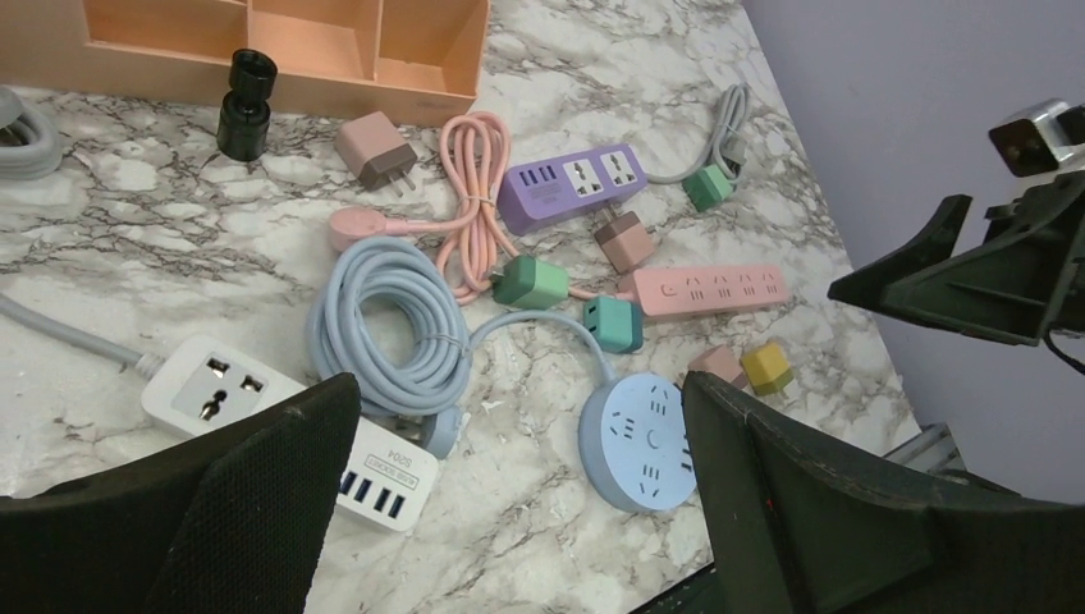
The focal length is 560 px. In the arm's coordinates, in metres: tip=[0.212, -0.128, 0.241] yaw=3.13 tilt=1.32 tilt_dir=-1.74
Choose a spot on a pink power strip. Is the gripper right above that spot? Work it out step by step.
Pink power strip: at (687, 291)
Where the gripper would land: (323, 471)
Gap right in the image ≈ 0.295 m
Gap up in the image ≈ 0.181 m
Image right, in the arm's axes = (cos(yaw), sin(yaw)) = (cos(3.13), sin(3.13)) = (-1.000, 0.012)
Image up, in the arm's axes = (-sin(yaw), cos(yaw)) = (-0.012, -1.000)
Move = gap right × image right + gap up × image up = 0.295 × (-1.000, 0.012) + 0.181 × (-0.012, -1.000) = (-0.297, -0.177) m
Target = tip + move = (0.212, -0.128) + (-0.297, -0.177) = (-0.085, -0.305) m
Length of the move = √((-0.297)² + (-0.177)²) = 0.346 m
Lined up (within 0.02 m)? 0.346 ≥ 0.02, so no
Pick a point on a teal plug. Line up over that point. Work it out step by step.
Teal plug: at (612, 314)
Where the gripper would land: (323, 471)
Gap right in the image ≈ 0.205 m
Gap up in the image ≈ 0.138 m
Image right, in the arm's axes = (cos(yaw), sin(yaw)) = (cos(3.13), sin(3.13)) = (-1.000, 0.012)
Image up, in the arm's axes = (-sin(yaw), cos(yaw)) = (-0.012, -1.000)
Move = gap right × image right + gap up × image up = 0.205 × (-1.000, 0.012) + 0.138 × (-0.012, -1.000) = (-0.207, -0.136) m
Target = tip + move = (0.212, -0.128) + (-0.207, -0.136) = (0.005, -0.264) m
Length of the move = √((-0.207)² + (-0.136)²) = 0.248 m
Lined up before moving (within 0.02 m)? 0.248 ≥ 0.02, so no
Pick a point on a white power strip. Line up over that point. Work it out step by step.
White power strip: at (213, 384)
Where the gripper would land: (323, 471)
Gap right in the image ≈ -0.068 m
Gap up in the image ≈ 0.037 m
Image right, in the arm's axes = (cos(yaw), sin(yaw)) = (cos(3.13), sin(3.13)) = (-1.000, 0.012)
Image up, in the arm's axes = (-sin(yaw), cos(yaw)) = (-0.012, -1.000)
Move = gap right × image right + gap up × image up = -0.068 × (-1.000, 0.012) + 0.037 × (-0.012, -1.000) = (0.068, -0.038) m
Target = tip + move = (0.212, -0.128) + (0.068, -0.038) = (0.280, -0.166) m
Length of the move = √(0.068² + (-0.038)²) = 0.078 m
Lined up before moving (within 0.02 m)? 0.078 ≥ 0.02, so no
